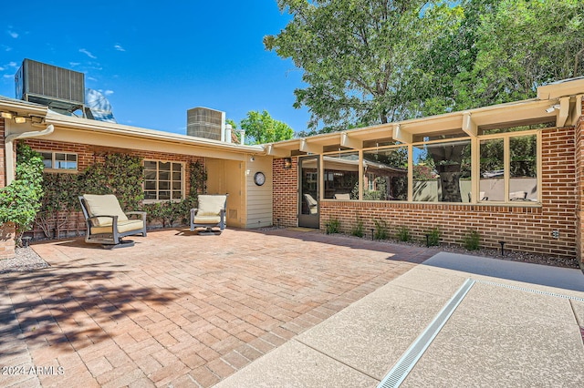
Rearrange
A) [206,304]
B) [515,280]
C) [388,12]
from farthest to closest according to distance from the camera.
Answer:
[388,12] > [515,280] > [206,304]

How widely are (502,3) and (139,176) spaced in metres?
12.7

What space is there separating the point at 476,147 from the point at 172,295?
6.09m

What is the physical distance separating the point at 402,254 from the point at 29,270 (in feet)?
19.2

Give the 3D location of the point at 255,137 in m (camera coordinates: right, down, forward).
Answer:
(-4.87, -7.70, 39.12)

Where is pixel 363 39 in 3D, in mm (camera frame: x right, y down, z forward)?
(3076, -6641, 12438)

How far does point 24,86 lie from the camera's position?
281 inches

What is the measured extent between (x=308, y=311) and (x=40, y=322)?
238cm

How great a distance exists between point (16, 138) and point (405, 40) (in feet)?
40.4

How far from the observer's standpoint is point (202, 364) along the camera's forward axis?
6.42 feet

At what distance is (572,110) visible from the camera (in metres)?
4.59

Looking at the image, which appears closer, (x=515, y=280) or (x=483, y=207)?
(x=515, y=280)

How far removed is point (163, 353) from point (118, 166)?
7.15 meters

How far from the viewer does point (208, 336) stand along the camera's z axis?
2.34 metres

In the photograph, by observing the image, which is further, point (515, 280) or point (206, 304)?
point (515, 280)

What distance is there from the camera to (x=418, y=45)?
11.6 metres

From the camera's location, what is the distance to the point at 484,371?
6.14 feet

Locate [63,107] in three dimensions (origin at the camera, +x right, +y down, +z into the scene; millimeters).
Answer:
(-6264, -2363, 7938)

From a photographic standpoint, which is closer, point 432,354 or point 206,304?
point 432,354

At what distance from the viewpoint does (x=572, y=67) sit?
959 centimetres

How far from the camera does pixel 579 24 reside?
27.3 ft

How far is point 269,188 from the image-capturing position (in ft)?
31.5

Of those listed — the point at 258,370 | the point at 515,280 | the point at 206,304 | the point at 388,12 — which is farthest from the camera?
the point at 388,12
